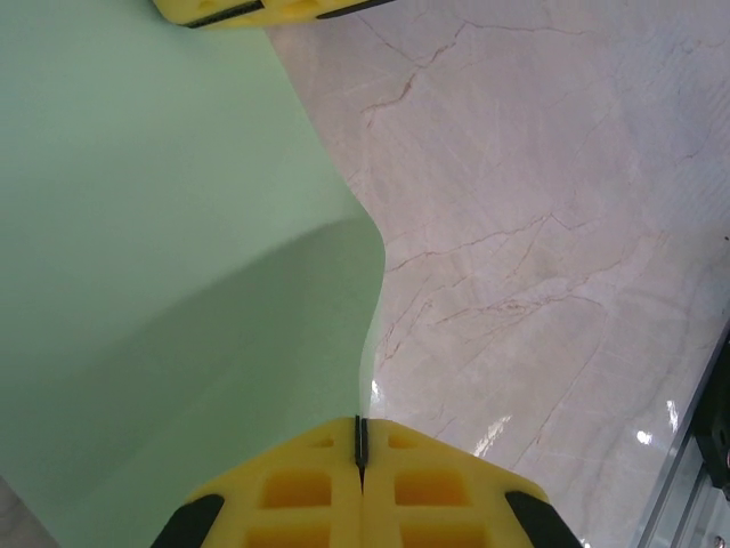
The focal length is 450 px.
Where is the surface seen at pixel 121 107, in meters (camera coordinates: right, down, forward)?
(-0.054, -0.038, 0.102)

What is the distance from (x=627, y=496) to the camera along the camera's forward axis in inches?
8.73

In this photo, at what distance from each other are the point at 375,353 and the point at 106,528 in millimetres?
80

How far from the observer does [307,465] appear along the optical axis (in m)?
0.071

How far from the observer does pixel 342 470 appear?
0.227 ft

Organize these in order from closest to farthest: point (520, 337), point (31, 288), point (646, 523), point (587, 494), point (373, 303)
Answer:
point (31, 288)
point (373, 303)
point (520, 337)
point (587, 494)
point (646, 523)

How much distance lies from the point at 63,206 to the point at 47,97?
0.91 inches

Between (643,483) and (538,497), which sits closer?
(538,497)

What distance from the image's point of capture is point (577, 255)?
0.208m

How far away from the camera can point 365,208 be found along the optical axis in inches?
5.50

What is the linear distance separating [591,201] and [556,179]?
30 millimetres

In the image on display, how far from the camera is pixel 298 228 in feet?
0.415

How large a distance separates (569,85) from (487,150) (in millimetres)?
76

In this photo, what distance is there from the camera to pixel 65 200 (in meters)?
0.095

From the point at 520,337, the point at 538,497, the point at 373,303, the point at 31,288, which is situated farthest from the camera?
the point at 520,337

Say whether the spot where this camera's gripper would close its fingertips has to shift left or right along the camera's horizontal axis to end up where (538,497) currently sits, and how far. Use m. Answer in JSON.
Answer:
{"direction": "right", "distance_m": 0.024}

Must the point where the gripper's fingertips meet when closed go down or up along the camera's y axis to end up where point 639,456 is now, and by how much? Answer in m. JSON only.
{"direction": "down", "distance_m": 0.059}

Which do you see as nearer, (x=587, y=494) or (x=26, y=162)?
(x=26, y=162)

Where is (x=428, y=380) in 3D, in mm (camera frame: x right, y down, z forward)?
(23, 35, 151)

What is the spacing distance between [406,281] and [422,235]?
1.7cm

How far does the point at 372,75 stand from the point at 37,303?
0.113 m

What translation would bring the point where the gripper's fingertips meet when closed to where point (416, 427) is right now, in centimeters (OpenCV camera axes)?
(1.8, 1.5, 5.4)

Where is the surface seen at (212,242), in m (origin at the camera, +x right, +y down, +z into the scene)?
(-0.037, -0.008, 0.112)

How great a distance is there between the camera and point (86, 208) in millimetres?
97

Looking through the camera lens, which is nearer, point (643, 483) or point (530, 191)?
point (530, 191)

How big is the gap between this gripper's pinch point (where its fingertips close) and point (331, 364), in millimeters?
40

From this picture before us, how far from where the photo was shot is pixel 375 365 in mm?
139
